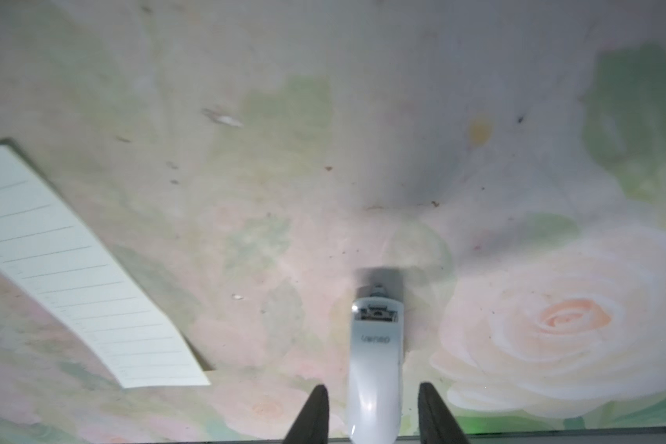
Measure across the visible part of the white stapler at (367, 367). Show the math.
Physical size ≈ 2.1 cm
Opposite edges: (349, 367), (401, 369)
Size in the image = √((401 - 349)² + (369 - 367)²) = 52 px
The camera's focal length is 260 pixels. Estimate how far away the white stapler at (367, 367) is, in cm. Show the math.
Depth = focal length · physical size / size in the image = 260 · 2.1 / 52 = 10.5 cm
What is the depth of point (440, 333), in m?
0.133
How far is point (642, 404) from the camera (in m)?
0.150
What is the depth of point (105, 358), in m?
0.173
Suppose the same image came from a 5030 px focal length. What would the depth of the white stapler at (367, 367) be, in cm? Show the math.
Depth = focal length · physical size / size in the image = 5030 · 2.1 / 52 = 203.1 cm
